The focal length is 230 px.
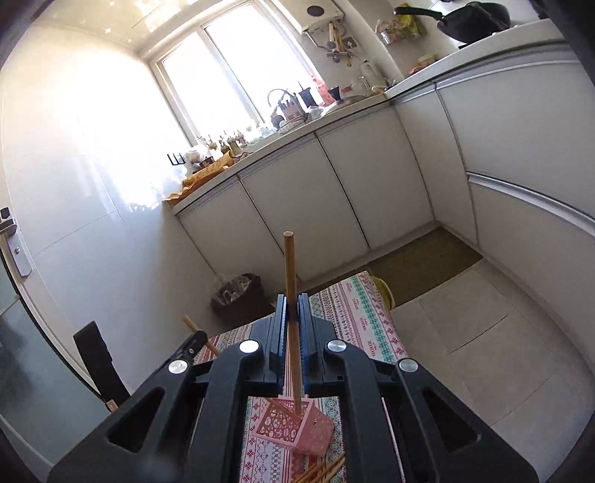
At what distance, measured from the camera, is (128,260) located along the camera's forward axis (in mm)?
698

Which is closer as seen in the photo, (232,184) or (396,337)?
(396,337)

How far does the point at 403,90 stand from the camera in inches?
26.02

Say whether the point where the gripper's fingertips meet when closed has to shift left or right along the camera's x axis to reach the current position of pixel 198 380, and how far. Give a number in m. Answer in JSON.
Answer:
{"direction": "left", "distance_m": 0.032}

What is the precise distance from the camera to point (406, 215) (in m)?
1.073

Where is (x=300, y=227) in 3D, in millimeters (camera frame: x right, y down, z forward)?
(35, -83, 1112)

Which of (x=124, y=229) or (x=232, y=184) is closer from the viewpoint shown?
(x=124, y=229)

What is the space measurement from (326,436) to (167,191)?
1273mm

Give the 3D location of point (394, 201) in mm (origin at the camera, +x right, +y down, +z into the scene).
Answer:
(500, -216, 1045)

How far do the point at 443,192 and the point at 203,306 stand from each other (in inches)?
48.51

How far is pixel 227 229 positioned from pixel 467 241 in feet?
3.845

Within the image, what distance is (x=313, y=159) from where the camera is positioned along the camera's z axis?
98.4 cm

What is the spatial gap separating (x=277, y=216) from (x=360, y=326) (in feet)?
2.408

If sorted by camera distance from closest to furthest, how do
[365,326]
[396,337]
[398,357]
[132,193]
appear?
1. [398,357]
2. [396,337]
3. [365,326]
4. [132,193]

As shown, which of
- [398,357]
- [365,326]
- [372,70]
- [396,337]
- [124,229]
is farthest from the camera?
[372,70]

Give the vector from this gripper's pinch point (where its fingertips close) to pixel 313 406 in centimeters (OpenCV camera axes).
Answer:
(2.7, 18.9, 13.3)

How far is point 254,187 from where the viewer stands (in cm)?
104.1

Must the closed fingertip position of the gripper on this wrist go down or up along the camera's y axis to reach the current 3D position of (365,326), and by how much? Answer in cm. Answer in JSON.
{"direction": "down", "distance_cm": 14.0}

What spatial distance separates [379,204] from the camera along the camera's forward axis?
105.5 cm

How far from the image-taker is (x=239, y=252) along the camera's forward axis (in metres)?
1.172

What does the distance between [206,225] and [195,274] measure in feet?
0.850

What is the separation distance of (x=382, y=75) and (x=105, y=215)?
1.711 m

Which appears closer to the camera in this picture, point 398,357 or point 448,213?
point 398,357

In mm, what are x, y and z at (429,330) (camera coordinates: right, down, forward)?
(480, 302, 665)

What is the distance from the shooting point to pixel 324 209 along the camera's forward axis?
107.3cm

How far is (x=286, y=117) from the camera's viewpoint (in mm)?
1389

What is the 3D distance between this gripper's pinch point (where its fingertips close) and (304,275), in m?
1.099
